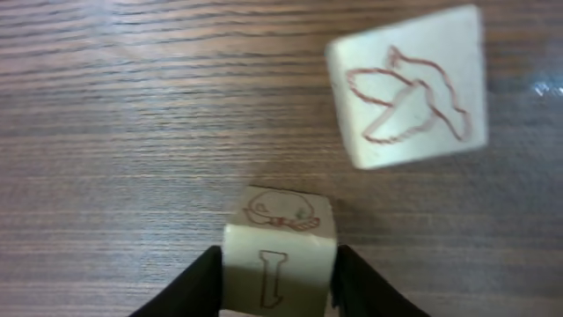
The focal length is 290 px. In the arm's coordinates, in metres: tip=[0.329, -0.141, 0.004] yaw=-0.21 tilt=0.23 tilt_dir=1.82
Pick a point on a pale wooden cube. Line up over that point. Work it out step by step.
Pale wooden cube: at (407, 65)
Spot straight below the gripper: (278, 260)
Gap right in the image ~ 0.029 m
Gap up in the image ~ 0.060 m
Image right, in the arm's axes = (cos(yaw), sin(yaw)) = (cos(-0.21), sin(-0.21)) = (0.978, -0.208)
Image up, in the arm's axes = (-sin(yaw), cos(yaw)) = (0.208, 0.978)
Move = gap right * image right + gap up * image up = 0.029 * (0.978, -0.208) + 0.060 * (0.208, 0.978) = (0.041, 0.053) m
Goal = tip + move = (0.329, -0.141) + (0.041, 0.053) = (0.370, -0.088) m
Distance to move = sqrt(0.041**2 + 0.053**2) = 0.067 m
Already lined up (within 0.02 m)? 0.067 >= 0.02, so no
